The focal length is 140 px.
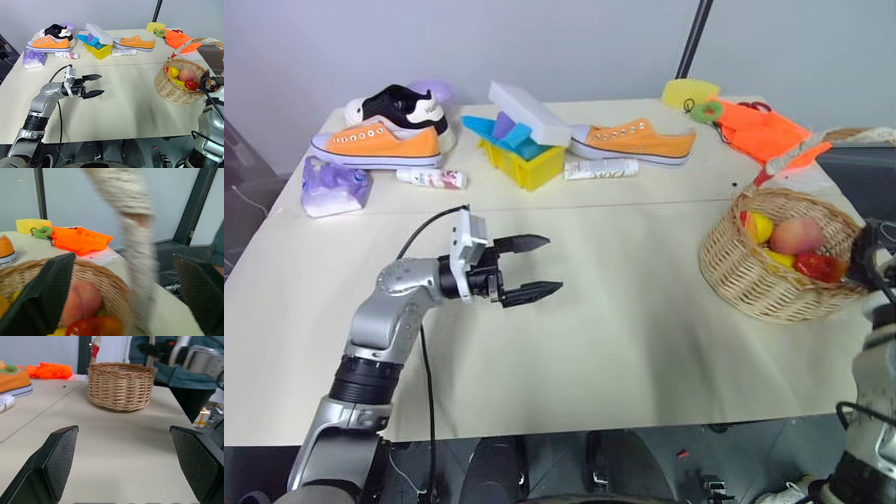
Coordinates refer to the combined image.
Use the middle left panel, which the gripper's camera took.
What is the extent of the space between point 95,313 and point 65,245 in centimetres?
31.5

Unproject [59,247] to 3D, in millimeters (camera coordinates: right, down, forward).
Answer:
(-173, -14, 471)

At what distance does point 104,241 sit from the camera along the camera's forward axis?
1.770 ft

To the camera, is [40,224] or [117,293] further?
[40,224]

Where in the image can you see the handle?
(136, 220)

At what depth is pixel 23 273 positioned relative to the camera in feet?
0.755

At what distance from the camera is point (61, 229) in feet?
1.845

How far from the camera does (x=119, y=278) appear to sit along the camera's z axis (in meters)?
0.215

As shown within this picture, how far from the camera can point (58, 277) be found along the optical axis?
0.236ft

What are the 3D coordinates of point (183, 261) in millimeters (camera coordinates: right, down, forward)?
(48, 6, 89)

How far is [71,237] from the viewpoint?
20.27 inches

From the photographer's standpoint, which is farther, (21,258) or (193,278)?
(21,258)

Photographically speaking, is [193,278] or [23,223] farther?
[23,223]

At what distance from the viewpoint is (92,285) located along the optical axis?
0.702 ft

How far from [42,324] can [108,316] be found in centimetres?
16.0

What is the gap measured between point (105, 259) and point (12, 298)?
274 millimetres

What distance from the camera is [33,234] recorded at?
524 mm
